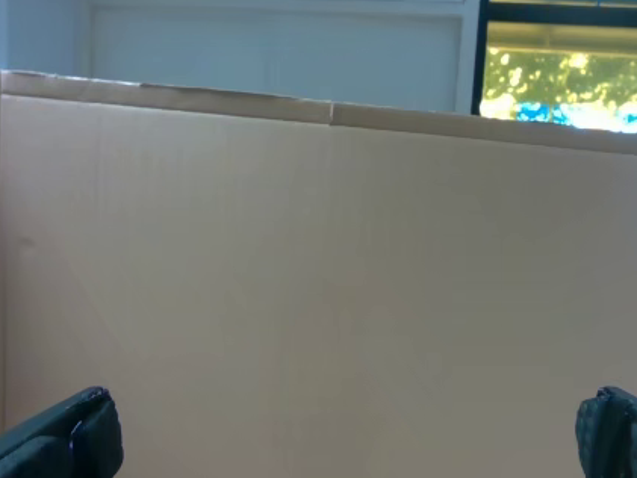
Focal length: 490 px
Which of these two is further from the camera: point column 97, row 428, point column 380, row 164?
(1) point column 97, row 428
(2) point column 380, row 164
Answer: 2
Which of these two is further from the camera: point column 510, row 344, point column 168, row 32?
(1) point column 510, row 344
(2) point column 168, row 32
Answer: 2
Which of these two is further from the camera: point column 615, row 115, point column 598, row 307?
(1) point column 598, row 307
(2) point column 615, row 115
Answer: 2
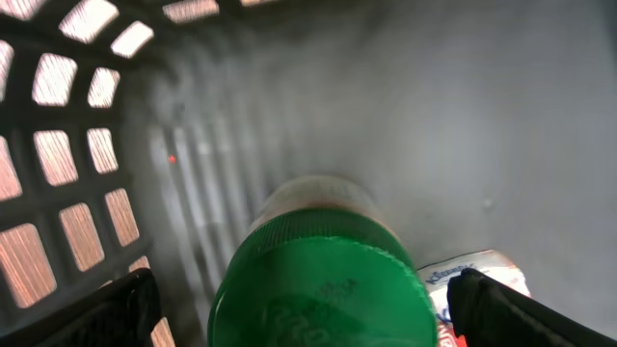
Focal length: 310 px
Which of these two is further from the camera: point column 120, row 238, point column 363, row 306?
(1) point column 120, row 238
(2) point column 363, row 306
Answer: 1
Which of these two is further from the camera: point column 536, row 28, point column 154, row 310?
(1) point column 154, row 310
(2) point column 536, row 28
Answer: 2
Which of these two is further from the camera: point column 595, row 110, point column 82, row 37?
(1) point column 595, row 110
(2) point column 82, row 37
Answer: 1
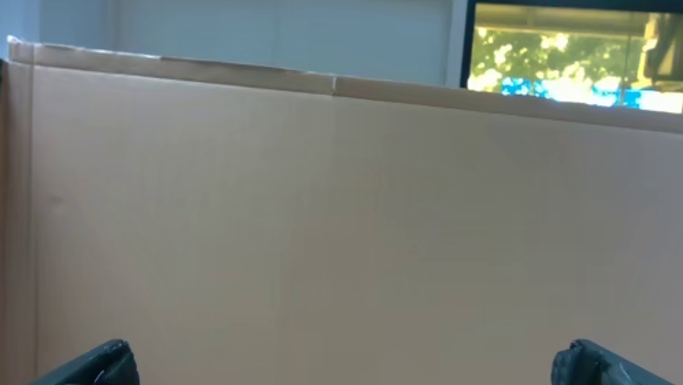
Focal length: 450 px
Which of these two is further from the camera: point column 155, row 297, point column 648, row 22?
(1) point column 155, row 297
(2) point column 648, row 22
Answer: 2
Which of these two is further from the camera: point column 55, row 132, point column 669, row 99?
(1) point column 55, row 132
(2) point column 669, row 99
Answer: 2
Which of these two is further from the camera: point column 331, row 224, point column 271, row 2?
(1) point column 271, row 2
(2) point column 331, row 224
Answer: 1
